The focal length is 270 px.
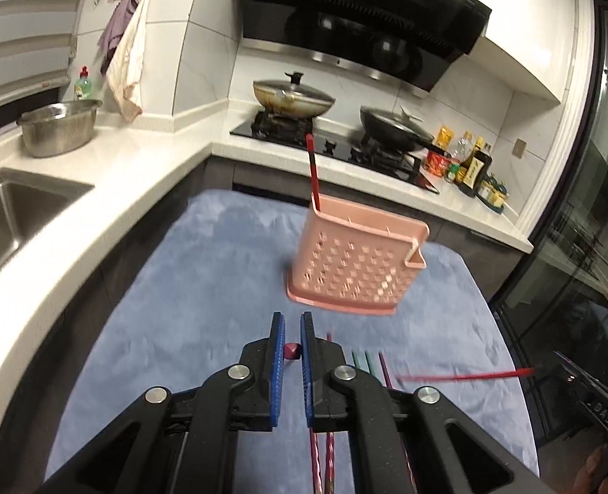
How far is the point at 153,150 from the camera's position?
1.850ft

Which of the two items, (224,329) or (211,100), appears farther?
(211,100)

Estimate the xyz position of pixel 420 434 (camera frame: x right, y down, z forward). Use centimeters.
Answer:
(3.0, 4.7, 5.2)

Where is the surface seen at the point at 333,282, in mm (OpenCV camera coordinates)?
(41, 49, 375)

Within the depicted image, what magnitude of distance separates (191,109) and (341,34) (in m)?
0.672

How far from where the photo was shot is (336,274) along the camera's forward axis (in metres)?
0.361

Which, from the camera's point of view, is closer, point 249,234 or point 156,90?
point 249,234

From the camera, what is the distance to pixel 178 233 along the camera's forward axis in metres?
0.439

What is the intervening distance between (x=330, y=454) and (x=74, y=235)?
1.399ft

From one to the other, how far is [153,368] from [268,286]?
0.208 metres

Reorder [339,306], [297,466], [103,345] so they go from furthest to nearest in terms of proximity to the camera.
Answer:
[339,306]
[103,345]
[297,466]

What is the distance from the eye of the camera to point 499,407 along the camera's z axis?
300 millimetres

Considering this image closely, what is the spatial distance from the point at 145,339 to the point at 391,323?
358mm

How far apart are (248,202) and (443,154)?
578mm

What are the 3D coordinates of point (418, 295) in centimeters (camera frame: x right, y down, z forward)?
(22.1, 9.1, 48.1)

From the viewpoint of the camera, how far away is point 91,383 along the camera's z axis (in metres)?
0.203

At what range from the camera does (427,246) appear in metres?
0.648

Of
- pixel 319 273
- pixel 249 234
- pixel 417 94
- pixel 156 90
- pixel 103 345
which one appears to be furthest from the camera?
pixel 417 94

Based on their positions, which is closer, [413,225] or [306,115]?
[413,225]

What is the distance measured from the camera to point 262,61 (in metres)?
1.034

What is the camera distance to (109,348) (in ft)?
0.804

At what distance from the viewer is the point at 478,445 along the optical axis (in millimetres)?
42

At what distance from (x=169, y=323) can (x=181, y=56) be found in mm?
703
